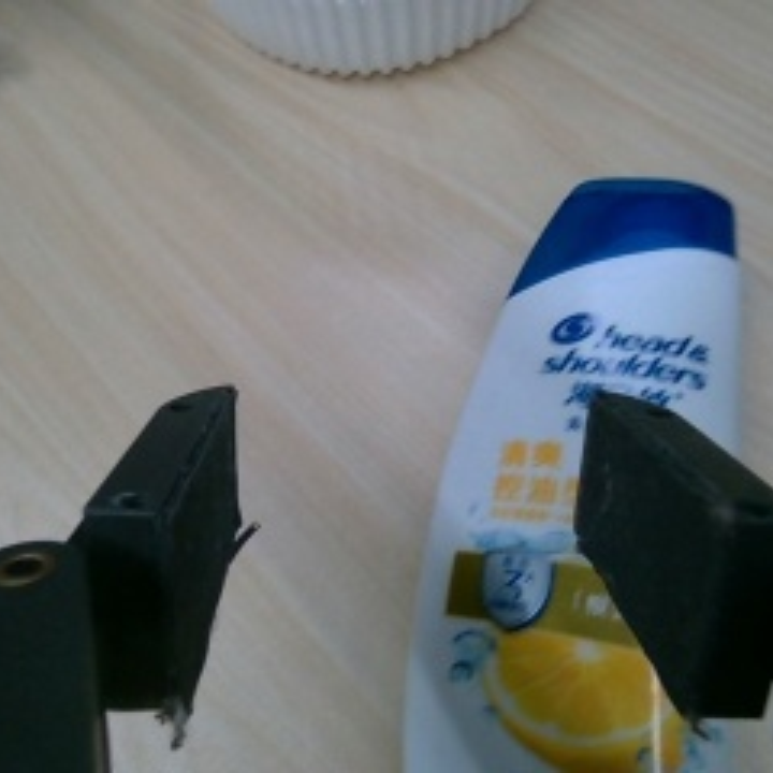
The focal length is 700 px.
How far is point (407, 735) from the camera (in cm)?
13.5
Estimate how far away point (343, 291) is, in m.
0.207
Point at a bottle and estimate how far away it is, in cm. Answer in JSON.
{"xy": [539, 697], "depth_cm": 12.5}
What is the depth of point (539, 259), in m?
0.170
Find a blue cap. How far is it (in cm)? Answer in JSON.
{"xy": [620, 217], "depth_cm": 16.6}
